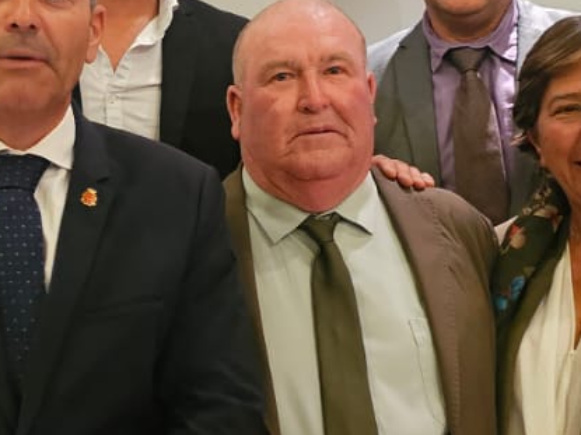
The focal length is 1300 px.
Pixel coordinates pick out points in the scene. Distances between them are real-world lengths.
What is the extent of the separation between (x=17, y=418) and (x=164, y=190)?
44cm

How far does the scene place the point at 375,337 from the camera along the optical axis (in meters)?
2.34

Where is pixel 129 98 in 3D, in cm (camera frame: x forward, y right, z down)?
(318, -40, -29)

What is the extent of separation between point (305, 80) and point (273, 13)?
7.4 inches

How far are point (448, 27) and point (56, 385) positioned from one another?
5.49 ft

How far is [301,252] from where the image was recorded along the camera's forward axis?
7.78 feet

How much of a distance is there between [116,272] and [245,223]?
0.43m

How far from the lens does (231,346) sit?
6.76 ft

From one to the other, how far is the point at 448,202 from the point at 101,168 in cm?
75

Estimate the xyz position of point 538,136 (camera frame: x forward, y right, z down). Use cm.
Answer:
(242, 43, -14)

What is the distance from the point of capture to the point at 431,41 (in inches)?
130

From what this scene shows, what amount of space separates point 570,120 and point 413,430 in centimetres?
60

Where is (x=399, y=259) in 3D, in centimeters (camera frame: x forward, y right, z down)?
(242, 19, 8)

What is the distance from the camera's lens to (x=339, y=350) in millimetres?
2305

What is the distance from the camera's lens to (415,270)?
241 centimetres

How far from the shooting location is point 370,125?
241 cm

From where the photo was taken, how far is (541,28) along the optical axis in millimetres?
3325

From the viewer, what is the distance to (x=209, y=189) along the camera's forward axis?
2167 millimetres
